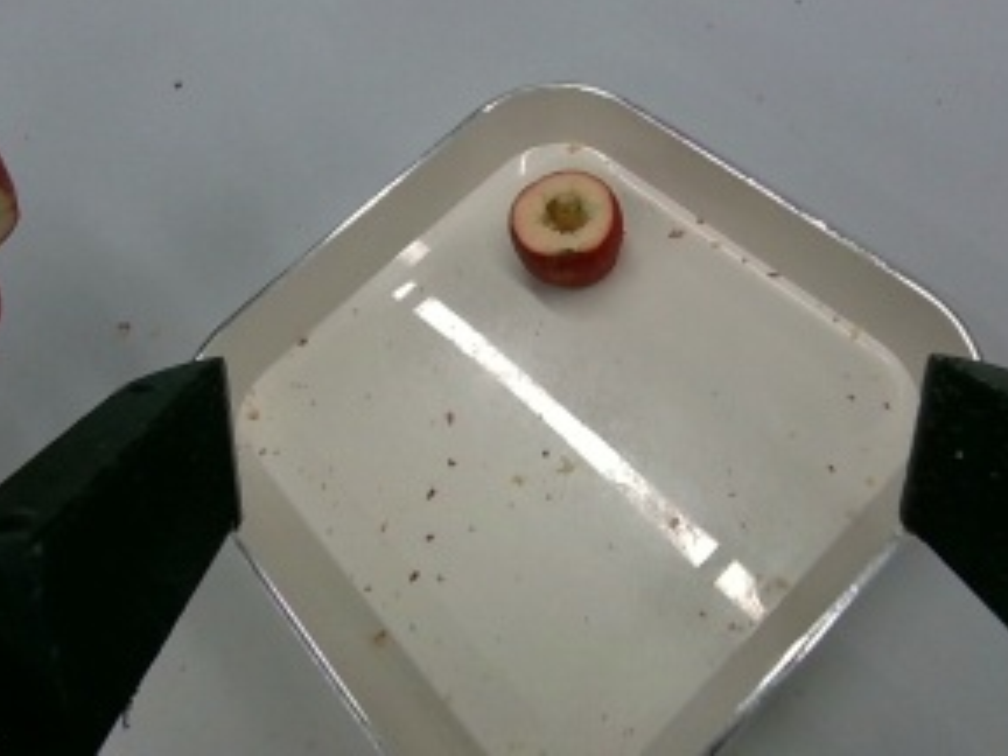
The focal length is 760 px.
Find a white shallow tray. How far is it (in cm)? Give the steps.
Pixel: (568, 530)
Opposite edges: (325, 663), (817, 220)
Apparent size = √((817 − 325)² + (663 − 220)²) = 662 px
Real size ≈ 15.6 cm
Depth = focal length × real size / apparent size = 760 × 15.6 / 662 = 17.9 cm
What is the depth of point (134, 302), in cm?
23.6
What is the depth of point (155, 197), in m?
0.255
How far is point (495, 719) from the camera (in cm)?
16.1
